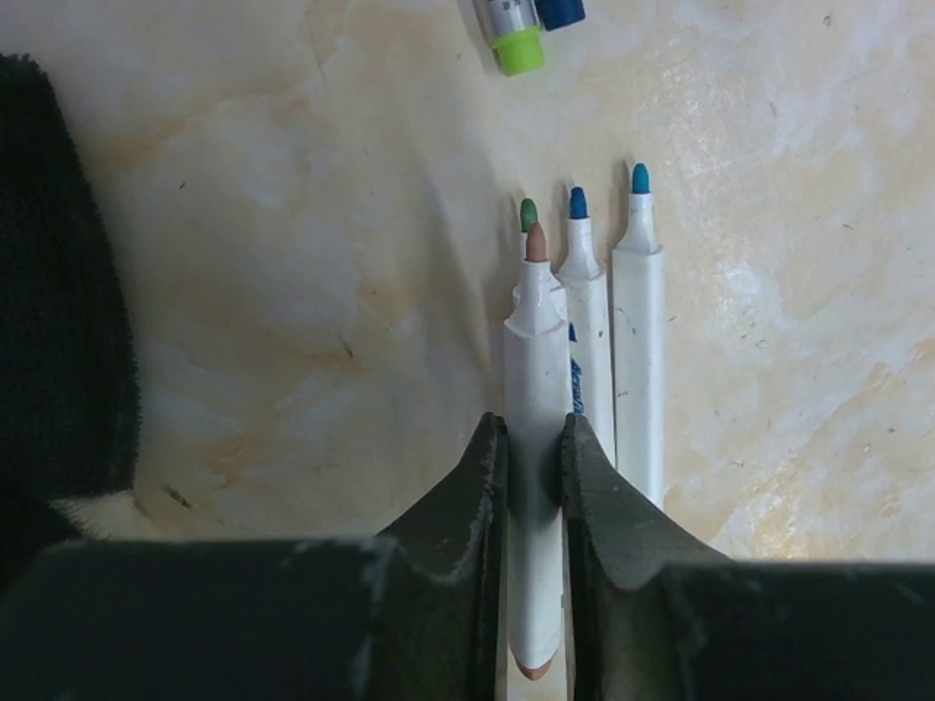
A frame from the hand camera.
L/R offset to the white pen near (639, 291) from the tips? Right by 0.9in
How far does the camera sit from the white pen near (639, 291)? 5.9in
